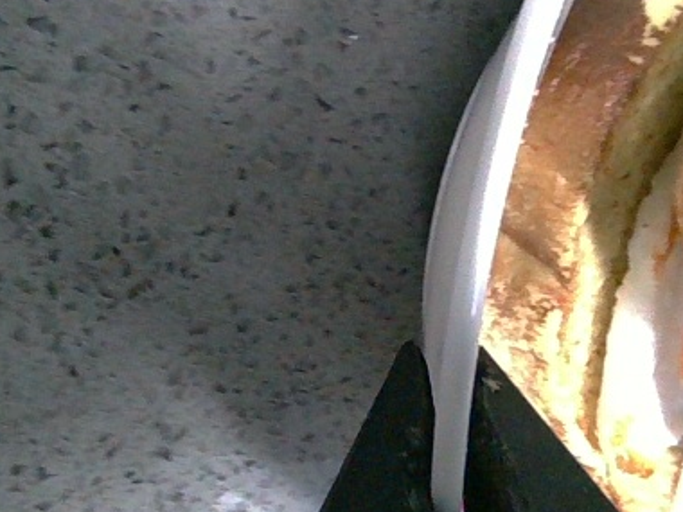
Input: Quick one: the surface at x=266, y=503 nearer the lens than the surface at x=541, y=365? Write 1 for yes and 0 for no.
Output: 0
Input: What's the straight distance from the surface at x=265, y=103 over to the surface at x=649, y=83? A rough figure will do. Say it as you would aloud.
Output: five centimetres
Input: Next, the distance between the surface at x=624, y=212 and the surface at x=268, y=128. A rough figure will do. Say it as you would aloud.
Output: six centimetres
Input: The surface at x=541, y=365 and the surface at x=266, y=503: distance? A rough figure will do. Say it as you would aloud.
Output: six centimetres
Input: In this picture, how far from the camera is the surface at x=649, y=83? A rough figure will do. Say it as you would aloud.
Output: ten centimetres
